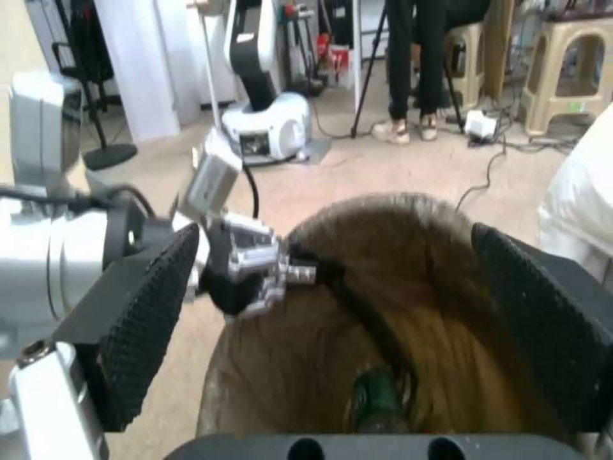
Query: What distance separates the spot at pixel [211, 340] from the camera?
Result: Along the camera's viewing axis, the spot at pixel [211, 340] is 0.88 meters out.
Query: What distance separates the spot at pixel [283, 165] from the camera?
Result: Along the camera's viewing axis, the spot at pixel [283, 165] is 1.79 meters out.
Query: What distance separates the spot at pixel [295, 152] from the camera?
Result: Along the camera's viewing axis, the spot at pixel [295, 152] is 1.84 meters out.
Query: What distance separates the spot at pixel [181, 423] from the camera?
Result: Along the camera's viewing axis, the spot at pixel [181, 423] is 0.71 meters out.
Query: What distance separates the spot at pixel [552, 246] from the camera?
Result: Along the camera's viewing axis, the spot at pixel [552, 246] is 0.77 meters out.
